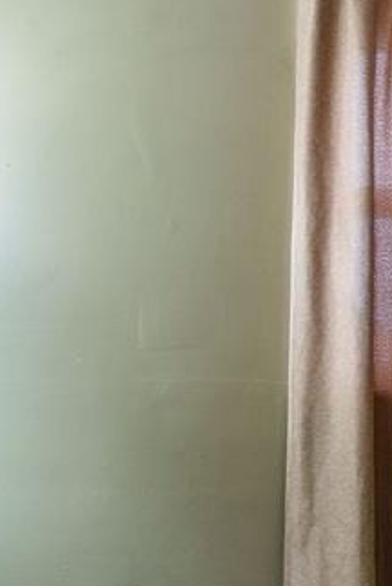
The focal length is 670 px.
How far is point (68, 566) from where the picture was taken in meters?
1.26

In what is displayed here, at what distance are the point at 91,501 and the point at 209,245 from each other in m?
0.57

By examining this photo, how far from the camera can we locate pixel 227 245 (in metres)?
1.38

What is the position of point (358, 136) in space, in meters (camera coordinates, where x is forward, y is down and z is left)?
(1.30, -0.26, -0.29)

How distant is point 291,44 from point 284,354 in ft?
1.99

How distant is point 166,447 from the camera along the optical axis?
131 centimetres

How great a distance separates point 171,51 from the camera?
1.45 m

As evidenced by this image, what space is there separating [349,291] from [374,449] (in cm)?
29

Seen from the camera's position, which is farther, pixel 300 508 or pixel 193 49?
pixel 193 49

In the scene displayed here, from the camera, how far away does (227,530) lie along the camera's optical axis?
1.27 metres

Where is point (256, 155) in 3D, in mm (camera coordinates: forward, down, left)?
(1415, -257, -117)

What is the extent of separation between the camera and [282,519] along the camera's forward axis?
4.18ft

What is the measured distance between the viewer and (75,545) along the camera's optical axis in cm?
127

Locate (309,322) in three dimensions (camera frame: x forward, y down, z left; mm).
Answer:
(1248, 60, -206)

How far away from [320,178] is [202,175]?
0.78 ft

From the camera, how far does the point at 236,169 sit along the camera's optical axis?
1411 millimetres

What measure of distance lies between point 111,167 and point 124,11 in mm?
307

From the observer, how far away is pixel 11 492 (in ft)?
4.25

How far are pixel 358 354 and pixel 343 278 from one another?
5.6 inches
